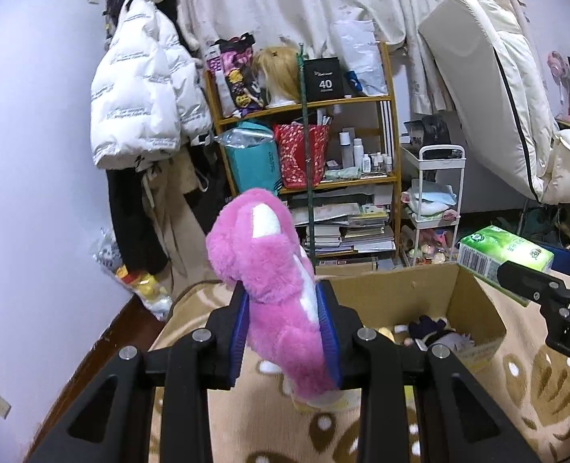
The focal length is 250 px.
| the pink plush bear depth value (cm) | 9.3 |
